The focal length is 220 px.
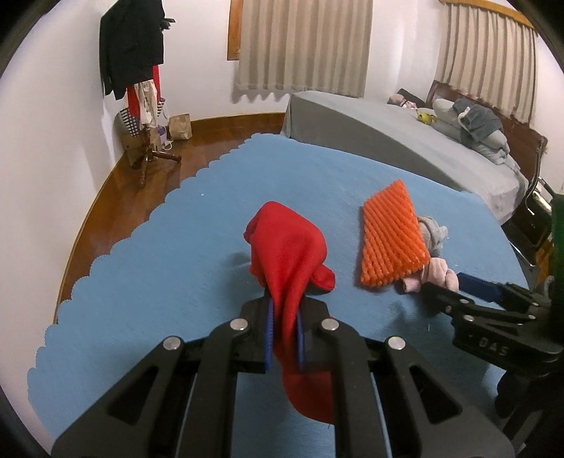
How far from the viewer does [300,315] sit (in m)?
0.09

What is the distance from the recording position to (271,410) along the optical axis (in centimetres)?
10.5

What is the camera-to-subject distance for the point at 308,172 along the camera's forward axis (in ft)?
1.13

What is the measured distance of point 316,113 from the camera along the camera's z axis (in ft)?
4.61

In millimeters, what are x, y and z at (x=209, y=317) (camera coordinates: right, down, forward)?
(-59, 69, 155)

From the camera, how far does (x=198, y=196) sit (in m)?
0.28

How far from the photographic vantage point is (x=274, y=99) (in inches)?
81.71

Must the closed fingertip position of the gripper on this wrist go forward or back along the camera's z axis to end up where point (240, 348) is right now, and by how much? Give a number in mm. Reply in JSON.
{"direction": "back", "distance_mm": 63}

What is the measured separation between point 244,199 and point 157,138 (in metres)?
1.83

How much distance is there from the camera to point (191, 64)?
1.50 m

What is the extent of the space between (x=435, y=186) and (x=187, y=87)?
7.432ft

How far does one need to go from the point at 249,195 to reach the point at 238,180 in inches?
1.77

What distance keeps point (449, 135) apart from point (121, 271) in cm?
211.6

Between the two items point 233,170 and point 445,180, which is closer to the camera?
point 233,170

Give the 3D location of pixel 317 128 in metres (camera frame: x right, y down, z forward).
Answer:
(0.243, -0.749, 1.453)

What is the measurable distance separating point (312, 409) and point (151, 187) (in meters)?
1.54

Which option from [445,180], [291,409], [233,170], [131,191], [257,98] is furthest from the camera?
[257,98]

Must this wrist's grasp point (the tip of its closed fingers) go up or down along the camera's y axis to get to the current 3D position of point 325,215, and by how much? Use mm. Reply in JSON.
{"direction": "up", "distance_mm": 53}

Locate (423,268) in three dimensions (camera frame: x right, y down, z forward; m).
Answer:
(0.128, 0.034, 0.166)

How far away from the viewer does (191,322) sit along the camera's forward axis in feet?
0.49

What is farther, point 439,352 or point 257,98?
point 257,98

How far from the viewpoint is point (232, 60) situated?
1.63m

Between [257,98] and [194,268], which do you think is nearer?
[194,268]

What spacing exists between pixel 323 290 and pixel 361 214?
5.27 inches

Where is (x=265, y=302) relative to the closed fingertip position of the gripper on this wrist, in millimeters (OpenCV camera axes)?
(-8, -3, -38)

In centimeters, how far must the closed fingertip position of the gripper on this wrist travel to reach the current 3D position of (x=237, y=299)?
5.9

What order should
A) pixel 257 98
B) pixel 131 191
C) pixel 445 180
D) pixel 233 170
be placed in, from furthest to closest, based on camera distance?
pixel 257 98 → pixel 131 191 → pixel 445 180 → pixel 233 170
